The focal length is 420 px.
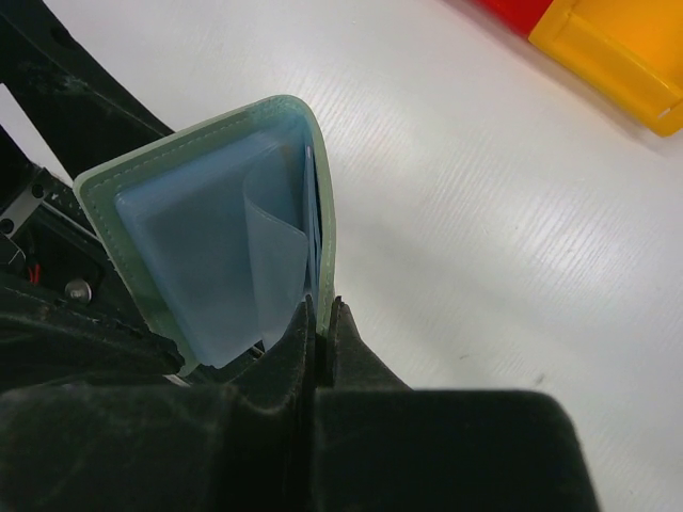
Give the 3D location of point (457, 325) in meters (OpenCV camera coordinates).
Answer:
(0.094, 0.056, 0.347)

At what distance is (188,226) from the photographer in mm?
134

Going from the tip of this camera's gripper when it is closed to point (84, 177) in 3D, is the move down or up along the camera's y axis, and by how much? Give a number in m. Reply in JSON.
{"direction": "up", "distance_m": 0.042}

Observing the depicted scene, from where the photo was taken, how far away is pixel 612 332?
12.75 inches

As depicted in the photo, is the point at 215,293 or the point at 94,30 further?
the point at 94,30

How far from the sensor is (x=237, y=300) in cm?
16.2

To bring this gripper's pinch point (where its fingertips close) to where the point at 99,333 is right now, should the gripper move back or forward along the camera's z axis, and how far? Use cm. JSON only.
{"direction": "back", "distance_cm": 2.5}

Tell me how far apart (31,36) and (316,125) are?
0.092m

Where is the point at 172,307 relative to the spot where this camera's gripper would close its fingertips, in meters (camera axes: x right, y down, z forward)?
(-0.056, -0.002, 0.002)

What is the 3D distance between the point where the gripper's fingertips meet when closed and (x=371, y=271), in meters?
0.211

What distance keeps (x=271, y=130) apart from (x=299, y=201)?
0.026 meters

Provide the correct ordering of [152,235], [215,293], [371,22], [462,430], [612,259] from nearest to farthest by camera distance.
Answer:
[462,430]
[152,235]
[215,293]
[612,259]
[371,22]

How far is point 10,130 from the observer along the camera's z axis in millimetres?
422

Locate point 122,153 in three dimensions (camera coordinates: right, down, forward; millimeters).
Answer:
(-81, -38, 151)

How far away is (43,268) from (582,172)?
502mm

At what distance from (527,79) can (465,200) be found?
104 mm

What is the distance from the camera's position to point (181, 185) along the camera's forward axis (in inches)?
5.03

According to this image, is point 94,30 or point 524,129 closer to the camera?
point 524,129

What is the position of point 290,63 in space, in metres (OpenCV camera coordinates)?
(-0.046, -0.168, 0.360)

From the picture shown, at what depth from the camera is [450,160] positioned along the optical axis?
0.339m

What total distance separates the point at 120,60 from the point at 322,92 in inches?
7.97

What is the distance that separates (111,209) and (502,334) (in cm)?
30.3

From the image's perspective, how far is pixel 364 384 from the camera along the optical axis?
79 millimetres

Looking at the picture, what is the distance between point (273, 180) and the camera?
142 millimetres

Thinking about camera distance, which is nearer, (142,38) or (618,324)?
(618,324)

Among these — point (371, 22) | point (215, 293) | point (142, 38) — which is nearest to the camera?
point (215, 293)

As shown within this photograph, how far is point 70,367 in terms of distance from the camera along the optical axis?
0.429 ft
